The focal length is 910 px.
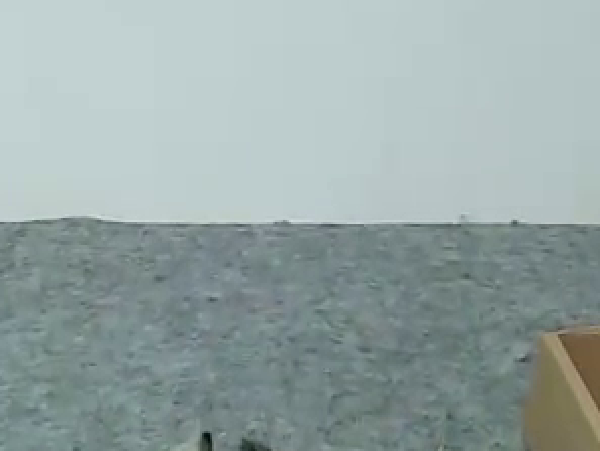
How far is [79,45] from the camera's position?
580 millimetres

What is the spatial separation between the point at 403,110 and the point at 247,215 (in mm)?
127

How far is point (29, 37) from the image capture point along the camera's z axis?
1.897ft

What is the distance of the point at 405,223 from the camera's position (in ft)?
1.93

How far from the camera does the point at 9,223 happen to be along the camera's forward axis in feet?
1.93

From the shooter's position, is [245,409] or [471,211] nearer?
[245,409]

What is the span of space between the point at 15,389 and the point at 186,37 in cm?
24.1

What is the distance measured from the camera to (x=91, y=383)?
1.530ft

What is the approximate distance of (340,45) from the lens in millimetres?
574

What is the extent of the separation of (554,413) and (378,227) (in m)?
0.21

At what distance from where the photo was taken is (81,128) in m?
0.60

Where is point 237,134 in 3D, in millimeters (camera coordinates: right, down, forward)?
(-41, -59, 604)

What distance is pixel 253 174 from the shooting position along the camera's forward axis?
2.021 ft

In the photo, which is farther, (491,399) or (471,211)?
(471,211)

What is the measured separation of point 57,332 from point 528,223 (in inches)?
11.91

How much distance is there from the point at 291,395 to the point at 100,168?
0.24m

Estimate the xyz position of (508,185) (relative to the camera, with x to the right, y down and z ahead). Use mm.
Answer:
(140, -27, 615)

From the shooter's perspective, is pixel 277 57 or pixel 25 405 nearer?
pixel 25 405

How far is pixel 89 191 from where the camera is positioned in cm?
62.7

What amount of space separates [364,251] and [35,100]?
0.763ft

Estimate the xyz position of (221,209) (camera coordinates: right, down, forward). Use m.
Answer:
(-0.054, -0.011, 0.626)
